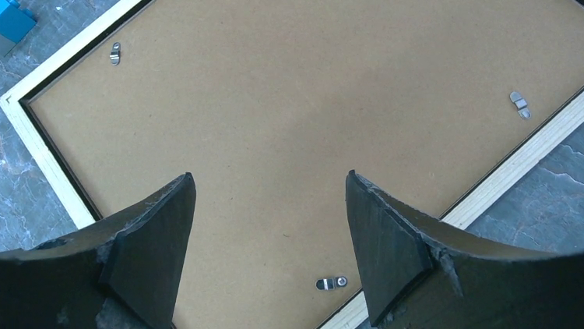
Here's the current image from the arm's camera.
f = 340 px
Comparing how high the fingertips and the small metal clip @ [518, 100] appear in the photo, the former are lower.
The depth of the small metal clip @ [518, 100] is 25.6cm.
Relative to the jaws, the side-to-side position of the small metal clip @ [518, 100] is 19.0cm right.
